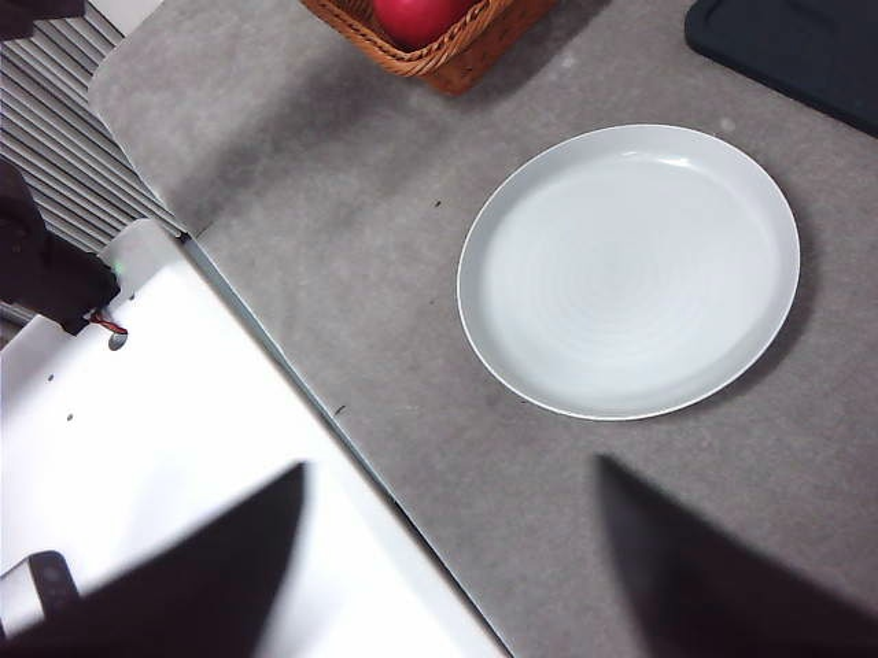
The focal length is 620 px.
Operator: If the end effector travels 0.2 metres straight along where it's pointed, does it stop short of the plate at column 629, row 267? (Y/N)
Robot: Y.
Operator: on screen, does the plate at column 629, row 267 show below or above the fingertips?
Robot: Above.
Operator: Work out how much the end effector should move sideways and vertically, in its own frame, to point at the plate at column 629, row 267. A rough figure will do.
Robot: Right: 0.10 metres, down: 0.03 metres.
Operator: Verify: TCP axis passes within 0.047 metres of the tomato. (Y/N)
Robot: N.
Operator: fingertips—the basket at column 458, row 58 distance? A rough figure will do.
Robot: About 0.37 metres.
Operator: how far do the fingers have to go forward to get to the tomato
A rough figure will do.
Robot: About 0.39 metres.
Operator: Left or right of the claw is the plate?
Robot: Right.
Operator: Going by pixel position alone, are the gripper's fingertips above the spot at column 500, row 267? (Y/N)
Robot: N.
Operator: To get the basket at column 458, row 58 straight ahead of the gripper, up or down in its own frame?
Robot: Up.
